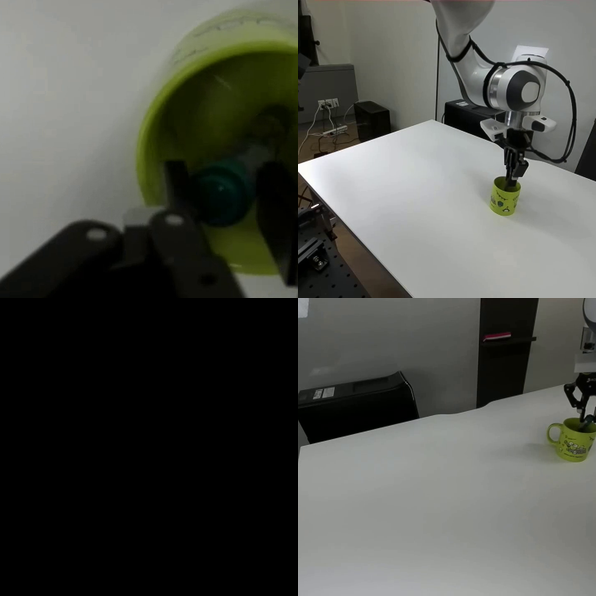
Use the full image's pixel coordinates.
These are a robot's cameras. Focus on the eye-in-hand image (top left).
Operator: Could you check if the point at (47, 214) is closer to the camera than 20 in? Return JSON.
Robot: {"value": true}
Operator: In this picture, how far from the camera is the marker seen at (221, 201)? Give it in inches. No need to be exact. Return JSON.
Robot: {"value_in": 7}
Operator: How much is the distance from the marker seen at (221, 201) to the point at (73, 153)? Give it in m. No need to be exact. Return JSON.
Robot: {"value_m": 0.13}
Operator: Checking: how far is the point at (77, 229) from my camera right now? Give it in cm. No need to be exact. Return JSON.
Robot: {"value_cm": 12}
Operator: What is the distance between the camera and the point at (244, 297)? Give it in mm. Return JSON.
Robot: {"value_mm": 95}
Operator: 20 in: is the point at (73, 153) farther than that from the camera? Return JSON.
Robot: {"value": false}
